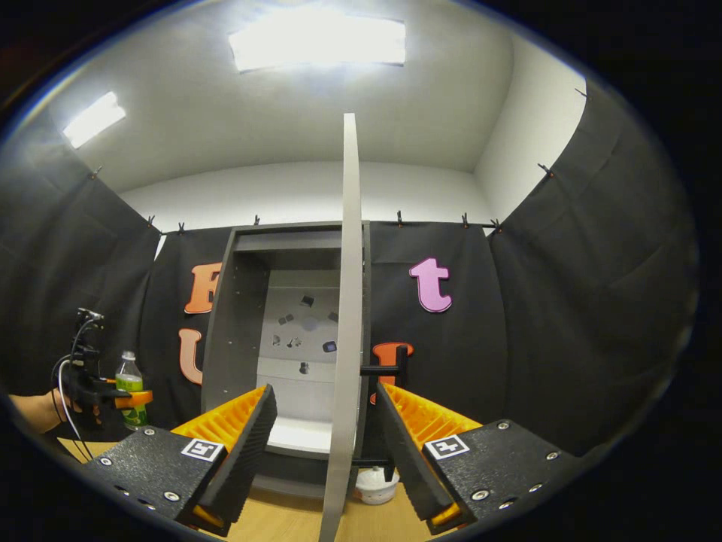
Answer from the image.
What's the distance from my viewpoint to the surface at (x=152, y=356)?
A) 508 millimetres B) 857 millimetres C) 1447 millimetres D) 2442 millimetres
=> B
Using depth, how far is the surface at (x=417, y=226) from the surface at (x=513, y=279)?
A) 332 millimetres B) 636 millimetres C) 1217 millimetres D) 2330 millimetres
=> B
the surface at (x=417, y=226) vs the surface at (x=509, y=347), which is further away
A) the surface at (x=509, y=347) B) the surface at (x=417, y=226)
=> B
